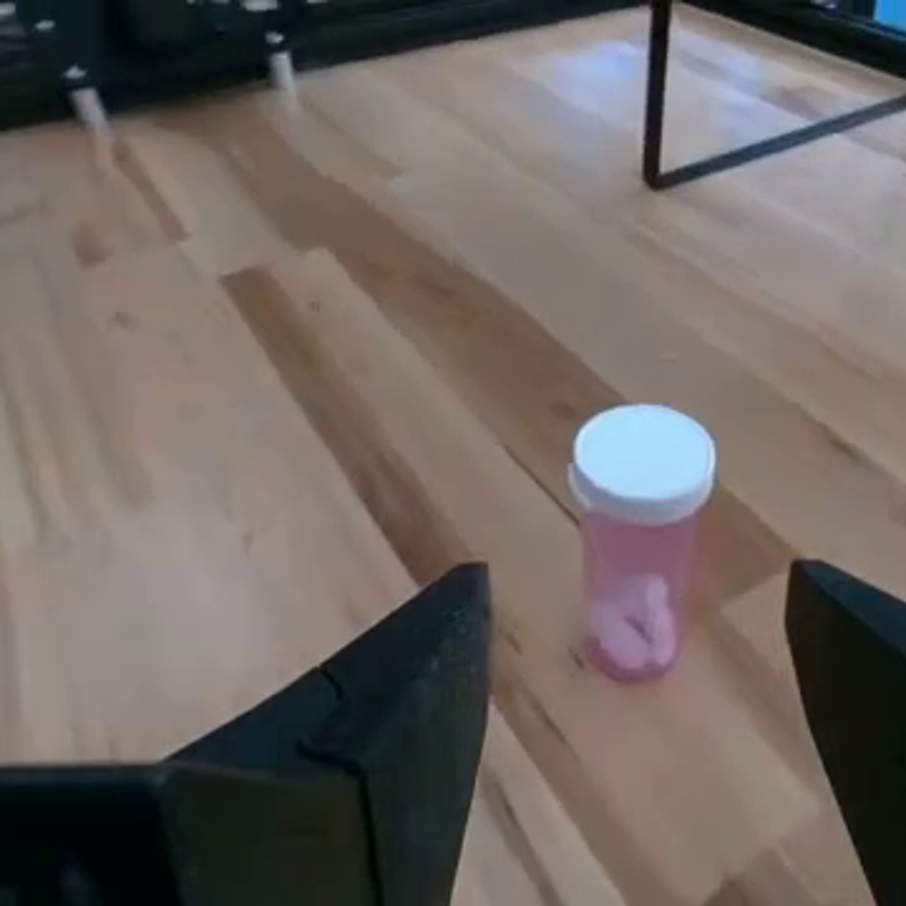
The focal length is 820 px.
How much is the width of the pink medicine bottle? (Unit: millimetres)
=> 23 mm
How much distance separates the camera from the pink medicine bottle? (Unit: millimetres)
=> 150 mm
